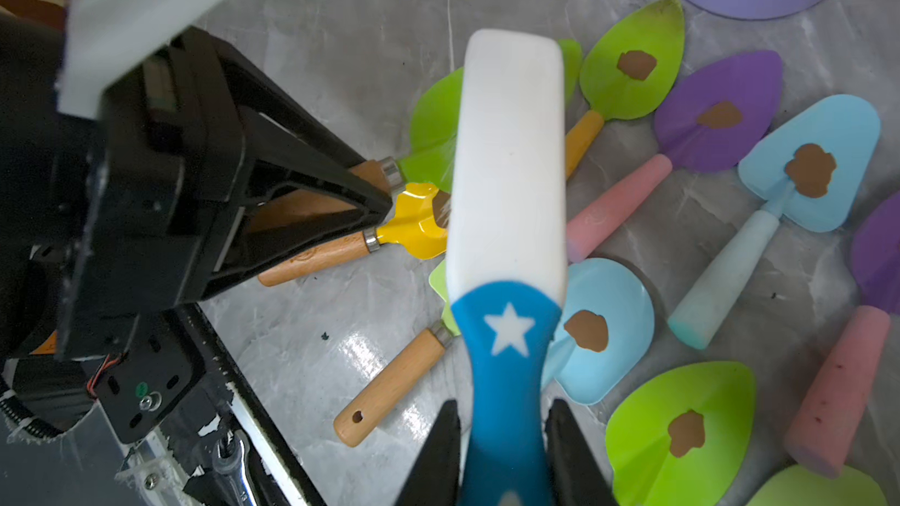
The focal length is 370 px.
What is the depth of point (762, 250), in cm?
24.5
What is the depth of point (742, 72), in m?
0.281
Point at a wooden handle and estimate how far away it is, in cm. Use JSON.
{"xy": [393, 382], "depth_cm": 24.3}
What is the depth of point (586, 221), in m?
0.247
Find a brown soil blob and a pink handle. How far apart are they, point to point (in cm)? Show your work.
Brown soil blob: pixel (809, 170), depth ≈ 26.3 cm
Pink handle: pixel (820, 435), depth ≈ 20.0 cm
Difference across the image ≈ 14.9 cm
Depth difference = 26.3 - 20.0 = 6.3 cm
Total distance = sqrt(difference across the image^2 + depth difference^2) = sqrt(14.9^2 + 6.3^2) = 16.2 cm
